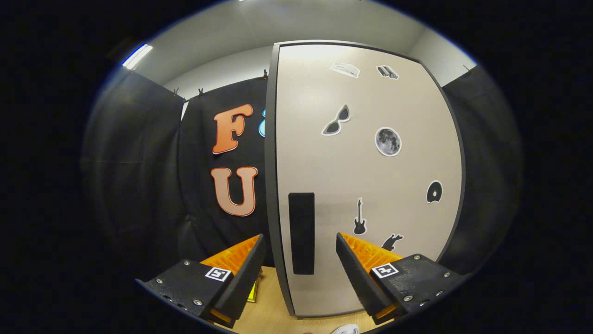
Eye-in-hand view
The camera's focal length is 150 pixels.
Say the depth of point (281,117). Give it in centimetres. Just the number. 19.8
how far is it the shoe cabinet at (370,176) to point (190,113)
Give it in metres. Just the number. 1.186
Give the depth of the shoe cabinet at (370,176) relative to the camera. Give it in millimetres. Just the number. 184
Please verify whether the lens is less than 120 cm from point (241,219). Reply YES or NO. YES
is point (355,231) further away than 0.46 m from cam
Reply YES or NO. NO
